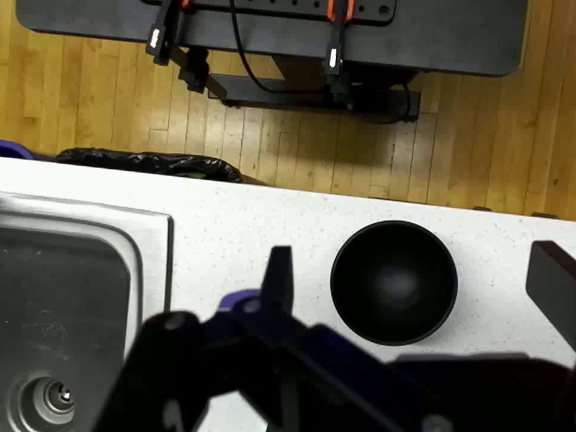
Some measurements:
Prompt: What's the distance from my viewpoint to the spot at pixel x=508, y=150, in mm? A rough figure will do.
Response: 1300

Prompt: Checking: how far is the spot at pixel x=13, y=161 from my camera right now, in mm? A rough figure will do.
Response: 520

Prompt: Does the spot at pixel x=118, y=155 or the spot at pixel x=326, y=140 sit farther from the camera?
Response: spot at pixel x=326, y=140

Prompt: Does the spot at pixel x=18, y=350 sit beyond the 2000 millimeters mark from the camera?
Response: no

